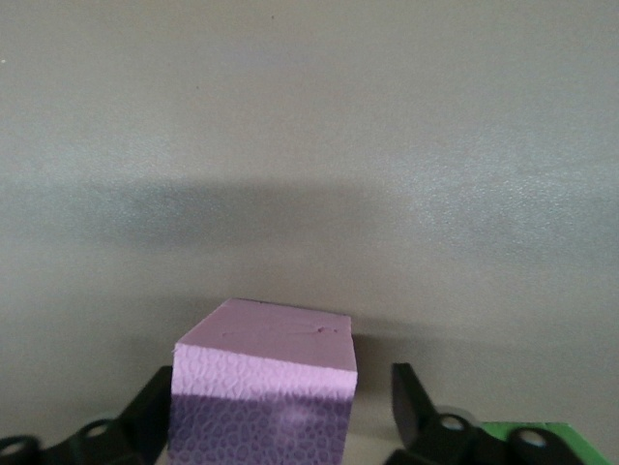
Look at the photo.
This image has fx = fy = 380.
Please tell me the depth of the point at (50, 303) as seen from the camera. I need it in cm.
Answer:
19.3
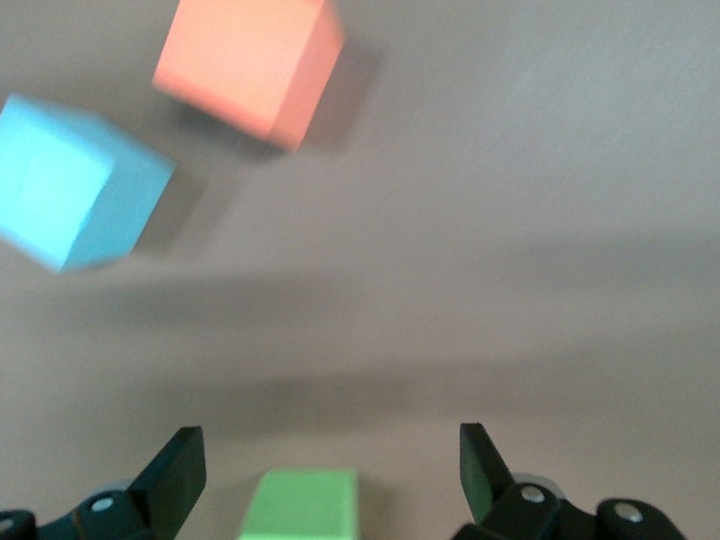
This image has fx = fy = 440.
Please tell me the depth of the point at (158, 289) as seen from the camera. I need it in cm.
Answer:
28.4
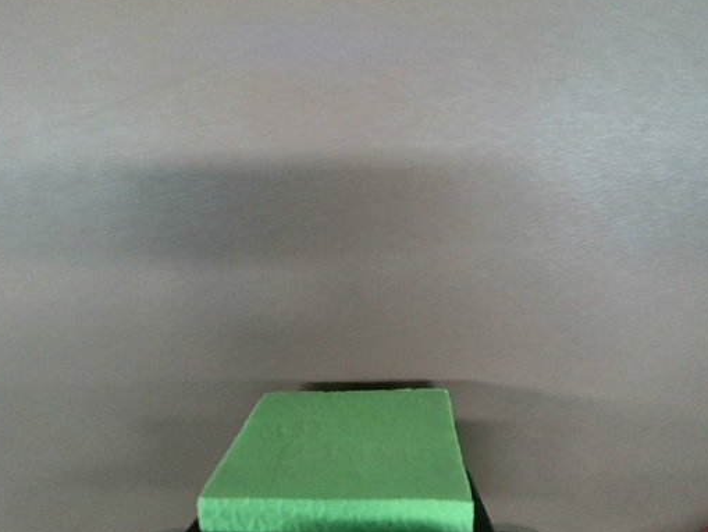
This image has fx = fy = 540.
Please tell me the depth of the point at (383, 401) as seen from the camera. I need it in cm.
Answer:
16.1
